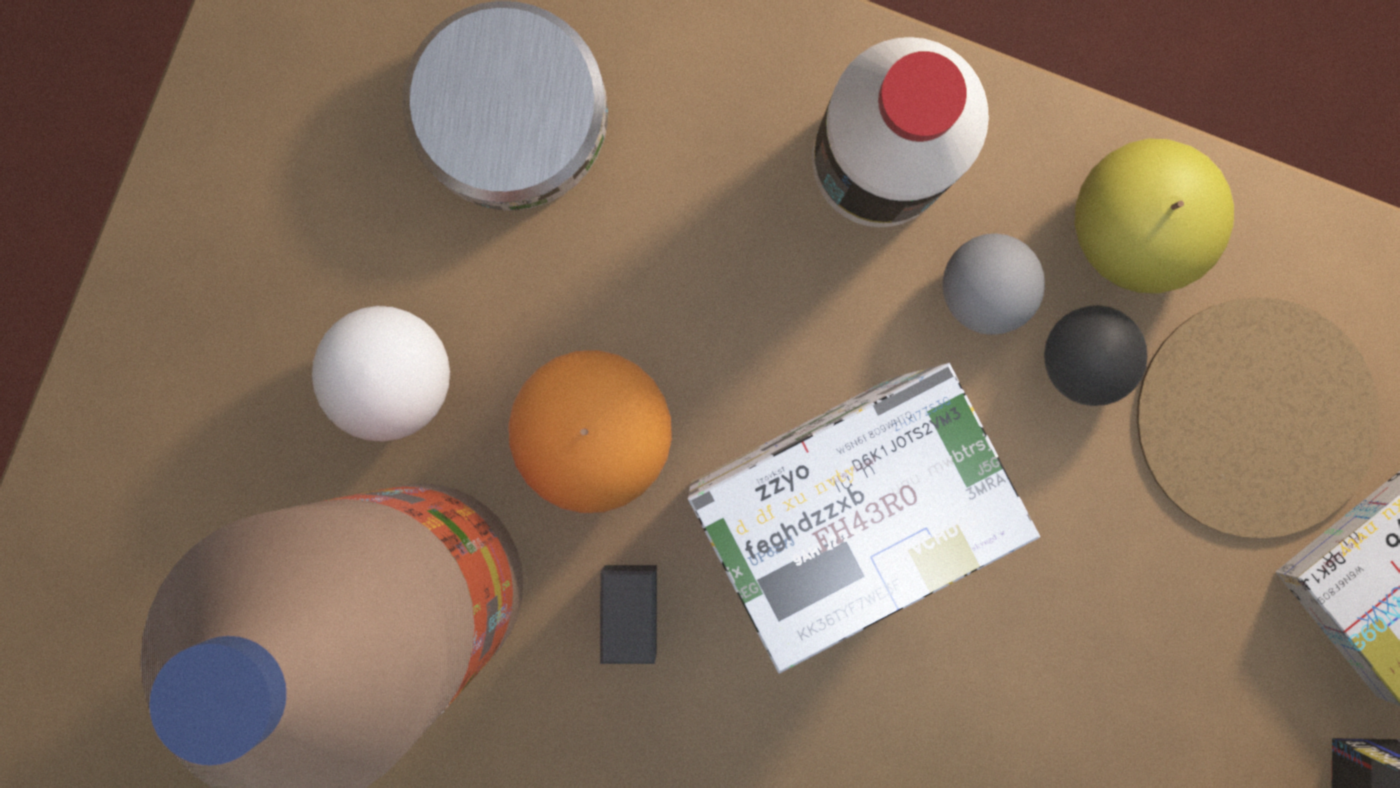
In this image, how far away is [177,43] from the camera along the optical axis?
2.376 ft

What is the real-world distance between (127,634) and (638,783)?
0.23 m

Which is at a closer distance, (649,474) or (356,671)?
(356,671)

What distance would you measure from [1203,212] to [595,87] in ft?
0.83

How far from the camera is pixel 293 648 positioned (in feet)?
1.43

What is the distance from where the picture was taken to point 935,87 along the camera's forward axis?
0.58 metres

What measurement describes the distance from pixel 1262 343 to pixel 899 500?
0.25 m

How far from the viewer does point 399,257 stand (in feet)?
2.37

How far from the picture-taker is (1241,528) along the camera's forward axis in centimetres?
71.5

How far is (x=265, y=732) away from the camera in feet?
1.35

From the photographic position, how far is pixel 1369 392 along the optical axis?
71.6 cm

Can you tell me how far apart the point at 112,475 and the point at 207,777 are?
0.916ft

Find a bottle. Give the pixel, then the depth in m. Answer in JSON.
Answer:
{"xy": [898, 131], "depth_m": 0.586}

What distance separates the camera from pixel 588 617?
71.9 cm

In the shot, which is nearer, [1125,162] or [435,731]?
[1125,162]

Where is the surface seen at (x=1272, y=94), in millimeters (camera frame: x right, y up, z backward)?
(558, 292, -1608)

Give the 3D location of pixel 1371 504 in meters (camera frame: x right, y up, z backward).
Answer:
(0.288, -0.047, -0.706)

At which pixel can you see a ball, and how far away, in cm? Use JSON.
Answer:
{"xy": [380, 373], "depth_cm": 66.4}

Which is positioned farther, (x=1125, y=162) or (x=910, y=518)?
(x=1125, y=162)
